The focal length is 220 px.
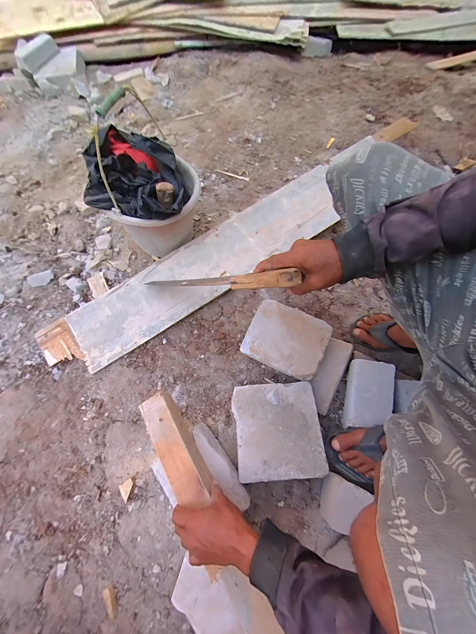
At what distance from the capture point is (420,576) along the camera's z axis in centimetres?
13.0

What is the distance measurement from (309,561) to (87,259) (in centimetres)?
94.3

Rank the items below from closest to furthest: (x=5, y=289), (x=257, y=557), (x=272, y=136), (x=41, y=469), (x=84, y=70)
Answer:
(x=257, y=557)
(x=41, y=469)
(x=5, y=289)
(x=272, y=136)
(x=84, y=70)

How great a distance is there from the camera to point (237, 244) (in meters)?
0.700

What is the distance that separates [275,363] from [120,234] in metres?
0.691

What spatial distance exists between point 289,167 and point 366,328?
0.734 m

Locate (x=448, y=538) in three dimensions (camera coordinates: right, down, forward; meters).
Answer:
(0.126, 0.133, 0.133)

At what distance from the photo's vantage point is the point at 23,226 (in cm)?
84.6

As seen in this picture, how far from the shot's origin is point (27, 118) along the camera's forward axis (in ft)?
3.603

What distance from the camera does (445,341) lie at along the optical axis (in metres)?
0.318

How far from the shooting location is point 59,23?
3.743 feet

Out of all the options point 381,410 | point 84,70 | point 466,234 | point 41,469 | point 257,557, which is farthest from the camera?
point 84,70

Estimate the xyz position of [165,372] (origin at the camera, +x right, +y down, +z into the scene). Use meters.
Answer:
(-0.209, 0.159, 0.635)

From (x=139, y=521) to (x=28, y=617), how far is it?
27.5 centimetres

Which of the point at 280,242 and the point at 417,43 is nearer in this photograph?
the point at 280,242

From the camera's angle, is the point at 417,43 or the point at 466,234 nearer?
the point at 466,234

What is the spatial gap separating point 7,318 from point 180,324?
1.773ft

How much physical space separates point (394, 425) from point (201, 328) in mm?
535

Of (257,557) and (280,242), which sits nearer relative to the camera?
(257,557)

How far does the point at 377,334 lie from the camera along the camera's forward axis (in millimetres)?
577

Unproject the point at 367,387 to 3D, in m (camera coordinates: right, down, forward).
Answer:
(0.301, 0.163, 0.514)

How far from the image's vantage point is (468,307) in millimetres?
295

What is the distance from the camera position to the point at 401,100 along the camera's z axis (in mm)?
1017
